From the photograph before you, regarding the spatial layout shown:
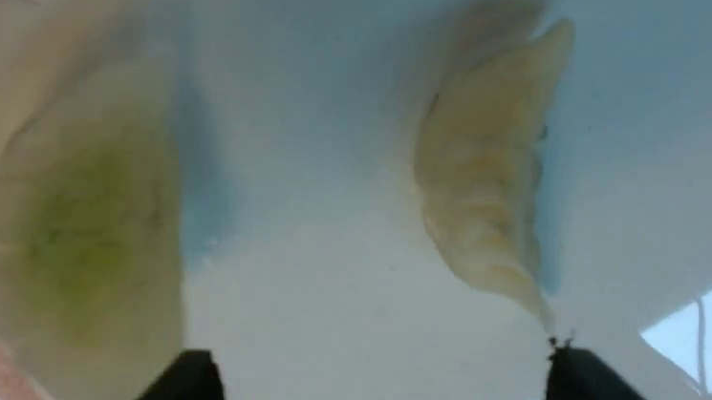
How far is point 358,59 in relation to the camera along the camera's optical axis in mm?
160

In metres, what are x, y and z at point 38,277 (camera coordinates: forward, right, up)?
(0.156, -0.057, -0.014)

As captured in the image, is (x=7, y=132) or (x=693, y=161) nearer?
(x=7, y=132)

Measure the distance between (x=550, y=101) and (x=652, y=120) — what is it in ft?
0.086

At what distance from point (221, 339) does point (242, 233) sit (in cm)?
2.3

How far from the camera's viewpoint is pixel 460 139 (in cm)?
16.3

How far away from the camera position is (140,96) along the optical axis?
0.155 metres

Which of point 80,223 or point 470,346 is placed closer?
point 80,223

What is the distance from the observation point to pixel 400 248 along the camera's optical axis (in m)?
0.173

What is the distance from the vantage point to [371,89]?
0.162m

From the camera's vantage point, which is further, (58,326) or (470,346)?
(470,346)

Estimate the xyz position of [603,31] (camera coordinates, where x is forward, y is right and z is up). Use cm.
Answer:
(16.7, 4.8, 3.3)

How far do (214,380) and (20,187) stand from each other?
2.58 inches

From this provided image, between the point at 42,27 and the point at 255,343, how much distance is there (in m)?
0.072

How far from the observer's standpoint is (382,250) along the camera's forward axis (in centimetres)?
17.3

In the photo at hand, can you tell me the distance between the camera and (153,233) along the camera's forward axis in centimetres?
16.1

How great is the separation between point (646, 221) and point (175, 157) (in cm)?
9.7

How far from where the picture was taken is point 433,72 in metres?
0.163

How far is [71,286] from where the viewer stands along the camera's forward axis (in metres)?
0.158

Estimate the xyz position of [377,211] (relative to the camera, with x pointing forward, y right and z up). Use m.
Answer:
(0.170, 0.004, -0.002)

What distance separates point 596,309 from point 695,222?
0.028 metres
